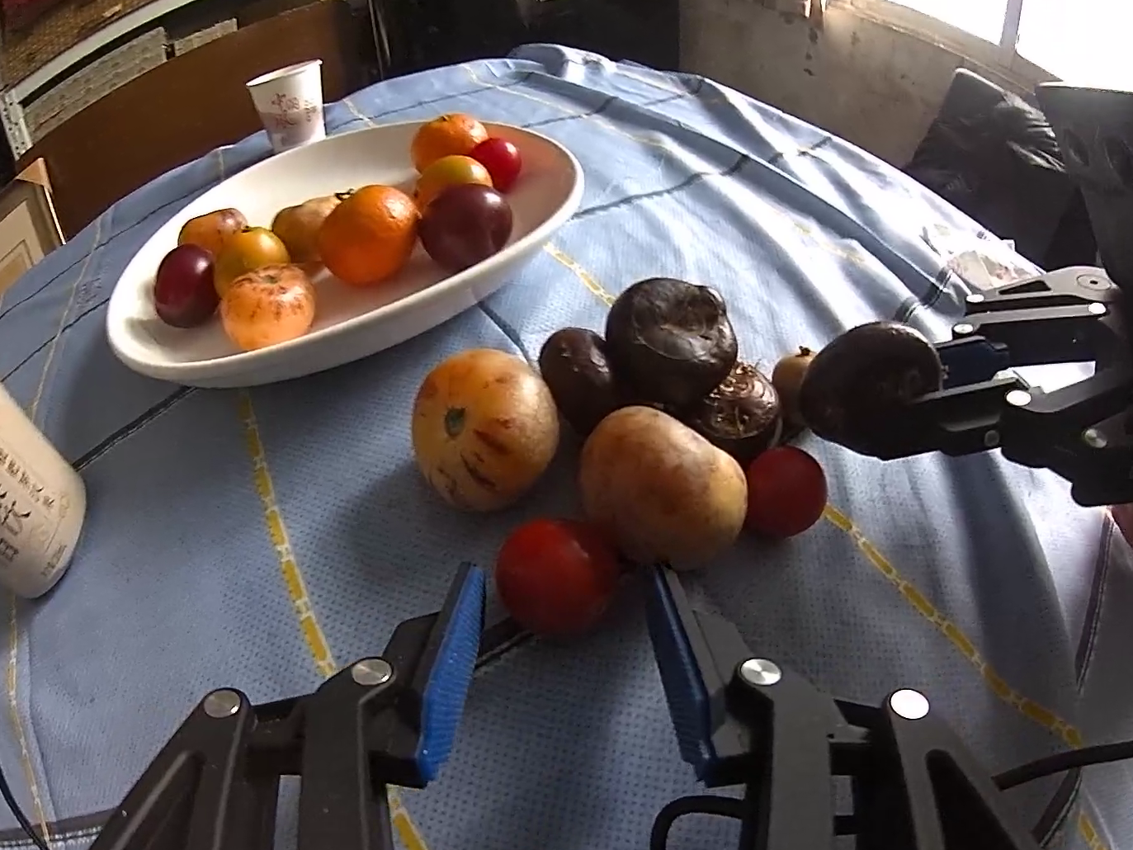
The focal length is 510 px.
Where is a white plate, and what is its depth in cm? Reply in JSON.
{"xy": [357, 323], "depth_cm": 14.6}
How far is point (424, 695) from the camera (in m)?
0.073
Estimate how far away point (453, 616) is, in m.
0.096
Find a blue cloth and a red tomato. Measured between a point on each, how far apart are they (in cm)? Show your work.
Blue cloth: at (262, 535), depth ≈ 14.4 cm
Red tomato: at (559, 569), depth ≈ 11.6 cm
Difference in the image plane ≈ 9.8 cm
Depth difference = 14.4 - 11.6 = 2.8 cm
Total distance = sqrt(difference in the image plane^2 + depth difference^2) = sqrt(9.8^2 + 2.8^2) = 10.2 cm
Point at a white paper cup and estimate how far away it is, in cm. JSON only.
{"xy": [289, 96], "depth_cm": 31.8}
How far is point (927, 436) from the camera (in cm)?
11.8
